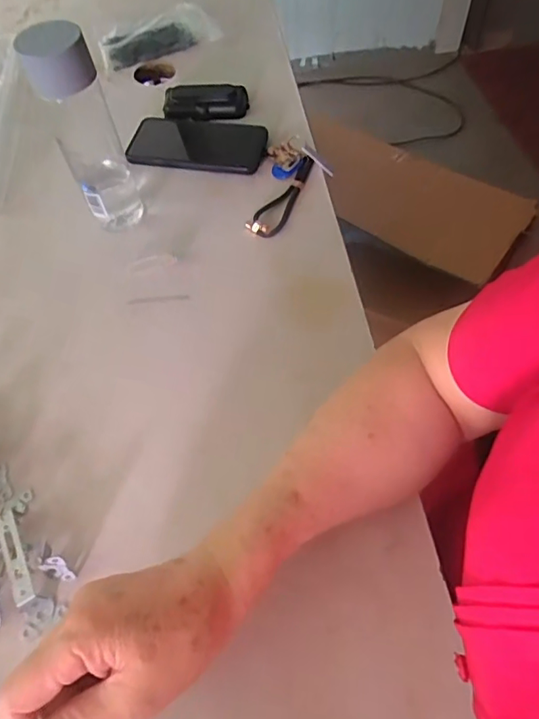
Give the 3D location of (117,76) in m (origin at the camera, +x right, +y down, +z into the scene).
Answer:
(-0.220, -0.410, 0.721)

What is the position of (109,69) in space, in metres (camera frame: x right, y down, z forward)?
(-0.237, -0.429, 0.735)

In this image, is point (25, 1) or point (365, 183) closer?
point (25, 1)

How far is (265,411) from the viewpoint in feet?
1.503

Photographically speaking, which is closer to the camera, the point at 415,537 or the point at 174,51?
the point at 415,537

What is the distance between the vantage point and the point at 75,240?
1.845 feet

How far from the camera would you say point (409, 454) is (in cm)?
37.0

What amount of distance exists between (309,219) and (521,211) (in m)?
0.864

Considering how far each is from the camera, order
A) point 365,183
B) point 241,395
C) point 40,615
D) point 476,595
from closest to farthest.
point 476,595 → point 40,615 → point 241,395 → point 365,183

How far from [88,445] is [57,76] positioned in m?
0.305

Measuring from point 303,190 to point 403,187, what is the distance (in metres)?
0.680

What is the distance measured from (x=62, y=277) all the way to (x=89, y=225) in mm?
75

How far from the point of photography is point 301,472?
349 mm

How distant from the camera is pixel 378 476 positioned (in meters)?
0.365

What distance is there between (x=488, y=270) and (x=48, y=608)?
3.991ft

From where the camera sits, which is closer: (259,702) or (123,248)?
(259,702)

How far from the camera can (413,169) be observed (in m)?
1.157

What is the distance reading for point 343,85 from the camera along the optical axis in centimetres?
223.1

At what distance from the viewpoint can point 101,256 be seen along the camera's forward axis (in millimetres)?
540

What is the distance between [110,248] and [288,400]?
0.852 ft

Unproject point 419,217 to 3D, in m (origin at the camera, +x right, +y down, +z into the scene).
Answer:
(0.360, -0.341, 1.215)

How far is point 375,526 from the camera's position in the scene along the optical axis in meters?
0.390

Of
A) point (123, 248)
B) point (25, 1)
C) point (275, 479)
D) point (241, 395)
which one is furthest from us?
point (25, 1)
